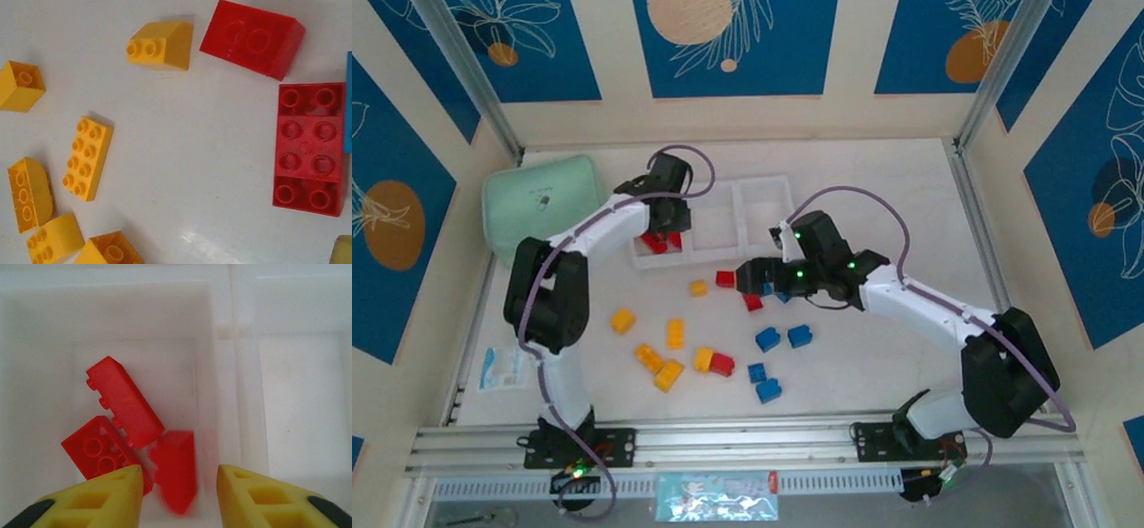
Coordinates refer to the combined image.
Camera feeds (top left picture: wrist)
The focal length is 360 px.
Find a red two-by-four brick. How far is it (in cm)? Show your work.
Position in the image: (310, 147)
Endpoints: (308, 211), (313, 84)
Span in the image = √((313 − 308)² + (211 − 84)²) = 127 px
True span ≈ 6.2 cm
Depth = focal length × true span / span in the image = 360 × 6.2 / 127 = 17.6 cm
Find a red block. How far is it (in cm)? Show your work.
Position in the image: (253, 37)
Endpoints: (210, 21), (296, 53)
Span in the image = √((296 − 210)² + (53 − 21)²) = 92 px
True span ≈ 5.1 cm
Depth = focal length × true span / span in the image = 360 × 5.1 / 92 = 20.0 cm
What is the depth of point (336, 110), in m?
0.170
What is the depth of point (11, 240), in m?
0.368
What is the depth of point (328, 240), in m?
0.183
